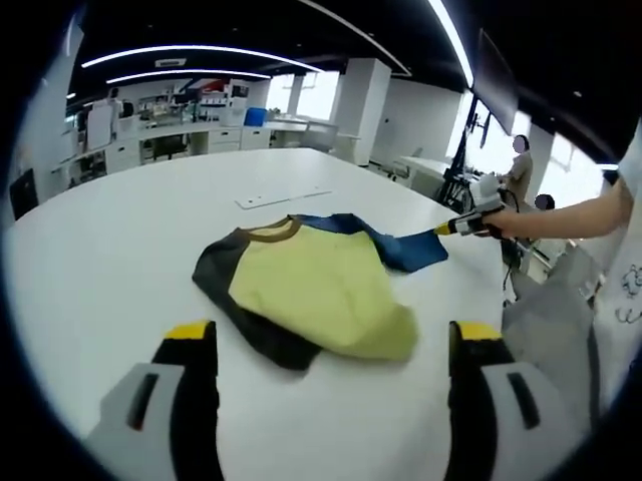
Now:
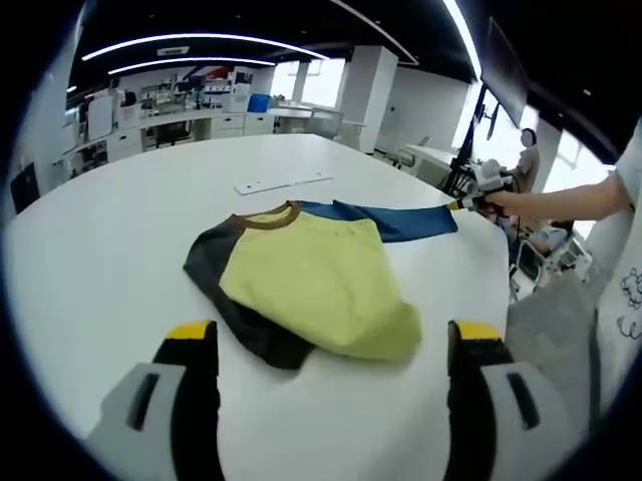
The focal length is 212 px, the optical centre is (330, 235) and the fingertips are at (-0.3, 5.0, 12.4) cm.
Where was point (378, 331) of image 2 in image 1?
[378, 332]
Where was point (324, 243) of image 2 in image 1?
[324, 254]
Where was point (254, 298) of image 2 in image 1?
[261, 305]
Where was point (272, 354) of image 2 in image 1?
[281, 356]
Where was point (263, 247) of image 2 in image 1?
[267, 258]
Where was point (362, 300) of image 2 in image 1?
[362, 305]
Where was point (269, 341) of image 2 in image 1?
[277, 344]
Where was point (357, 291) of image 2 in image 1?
[357, 297]
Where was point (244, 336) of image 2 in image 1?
[254, 340]
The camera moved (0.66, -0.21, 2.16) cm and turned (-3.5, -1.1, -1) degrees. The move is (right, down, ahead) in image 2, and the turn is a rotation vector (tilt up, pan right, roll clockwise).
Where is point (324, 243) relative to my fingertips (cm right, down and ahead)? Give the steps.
Same point in image 1: (324, 254)
Lens distortion: small
Without the rotation = (324, 254) rotated by (3.5, 1.1, 1) degrees = (328, 241)
Shift in x = 328 − 324 = 4 px, too small to triangulate
Depth by eye ≈ 34.4 cm
Right of the camera = (x − centre x) × depth / focal length = (324 − 330) × 34.4 / 212 = -1.0 cm
Down from the camera = (y − centre y) × depth / focal length = (243 − 235) × 34.4 / 212 = 1.3 cm
From the fingertips = (right, down, depth) − fingertips = (-1.0, 1.3, 34.4) − (-0.3, 5.0, 12.4) = (-0.7, -3.7, 22.0) cm
Would closing now pinch that exact spot? no
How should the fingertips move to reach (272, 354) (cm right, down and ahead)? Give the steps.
Same point in image 1: (281, 356)
Lens distortion: large, but it mostly cancels out here
Without the rotation = (281, 356) rotated by (3.5, 1.1, 1) degrees = (285, 338)
Shift in y = 338 − 354 = -16 px
Pixels from centre = 338 − 235 = 103 px
Depth = (focal length × move down − pixels from centre × move ahead) / shift = (212 × (-0.21) − 103 × 2.16) / (-16) = (-44.52 − 222.48) / (-16) = -267 / (-16) = 16.7 cm
Right of the camera ≈ -5.3 cm
Down from the camera ≈ 11.0 cm
From the fingertips = (right, down, depth) − fingertips = (-5.3, 11.0, 16.7) − (-0.3, 5.0, 12.4) = (-5.0, 6.0, 4.3) cm
Would closing now pinch that exact spot? no
